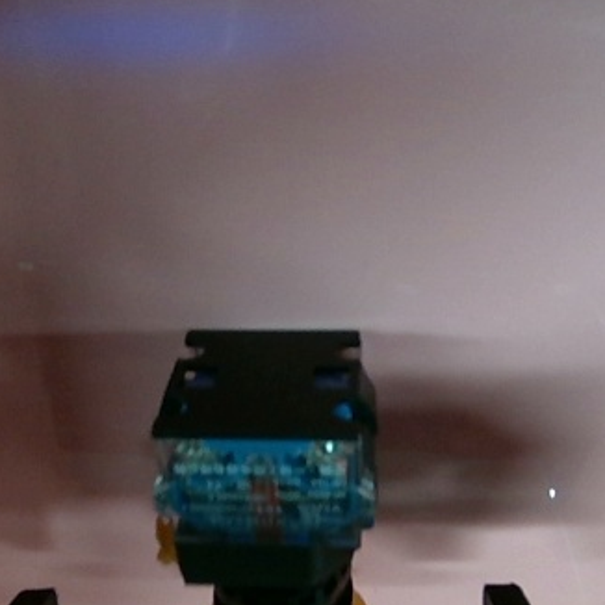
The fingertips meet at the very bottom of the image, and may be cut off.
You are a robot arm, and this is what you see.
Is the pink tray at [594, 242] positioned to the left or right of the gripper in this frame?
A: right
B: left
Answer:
A
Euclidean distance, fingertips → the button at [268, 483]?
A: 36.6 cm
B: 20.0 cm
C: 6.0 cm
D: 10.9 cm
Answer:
C
